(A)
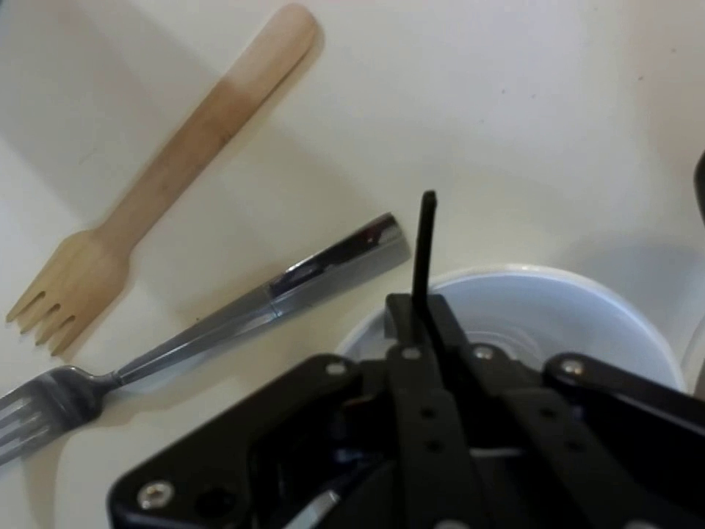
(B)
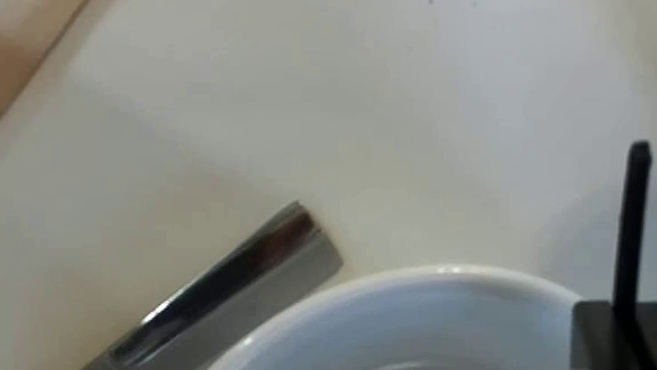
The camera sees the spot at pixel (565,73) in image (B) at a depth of 20.7 cm.
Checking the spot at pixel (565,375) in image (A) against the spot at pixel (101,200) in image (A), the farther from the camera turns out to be the spot at pixel (101,200) in image (A).
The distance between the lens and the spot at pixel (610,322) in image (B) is 14.8 cm.
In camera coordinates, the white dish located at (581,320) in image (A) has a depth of 19.7 cm.
